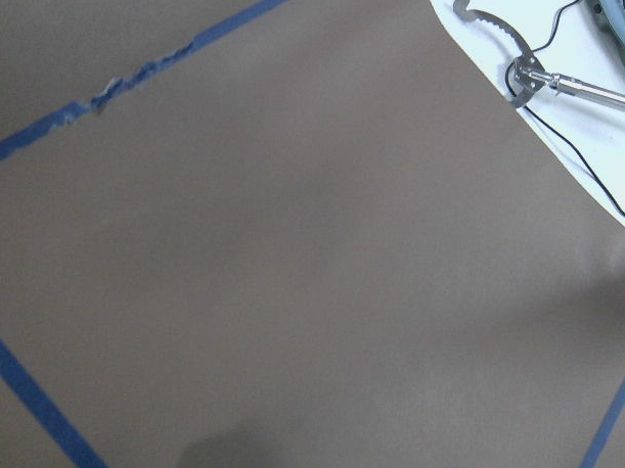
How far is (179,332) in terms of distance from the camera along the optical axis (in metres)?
0.27

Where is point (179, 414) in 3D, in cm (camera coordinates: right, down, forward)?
(-7.2, 9.7, 25.5)

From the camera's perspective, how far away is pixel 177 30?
32.7 cm

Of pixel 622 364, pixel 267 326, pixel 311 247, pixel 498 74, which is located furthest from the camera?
pixel 498 74

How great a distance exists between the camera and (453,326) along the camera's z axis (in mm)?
326

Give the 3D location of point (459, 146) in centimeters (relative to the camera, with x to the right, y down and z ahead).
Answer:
(11.8, -7.0, 38.1)

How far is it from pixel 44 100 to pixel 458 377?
31.1 centimetres

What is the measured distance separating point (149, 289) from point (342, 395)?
5.12 inches

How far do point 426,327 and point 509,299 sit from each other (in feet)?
0.25

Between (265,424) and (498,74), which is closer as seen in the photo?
(265,424)

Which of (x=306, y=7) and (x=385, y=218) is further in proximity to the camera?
(x=306, y=7)

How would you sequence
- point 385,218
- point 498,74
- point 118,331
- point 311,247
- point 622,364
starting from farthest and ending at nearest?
point 498,74, point 622,364, point 385,218, point 311,247, point 118,331

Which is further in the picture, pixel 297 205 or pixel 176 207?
pixel 297 205

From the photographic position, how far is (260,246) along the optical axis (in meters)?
0.30

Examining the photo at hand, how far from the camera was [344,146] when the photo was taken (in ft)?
1.13

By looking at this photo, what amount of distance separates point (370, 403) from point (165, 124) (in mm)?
217

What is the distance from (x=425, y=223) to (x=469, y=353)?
0.313 ft

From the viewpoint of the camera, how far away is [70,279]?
257mm

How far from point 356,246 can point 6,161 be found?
21.4cm

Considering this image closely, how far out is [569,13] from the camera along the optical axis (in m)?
0.67

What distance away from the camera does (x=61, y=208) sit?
0.27 metres

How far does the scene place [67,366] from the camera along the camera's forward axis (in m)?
0.24

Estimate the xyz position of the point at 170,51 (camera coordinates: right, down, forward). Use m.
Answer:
(-0.095, -0.122, 0.320)
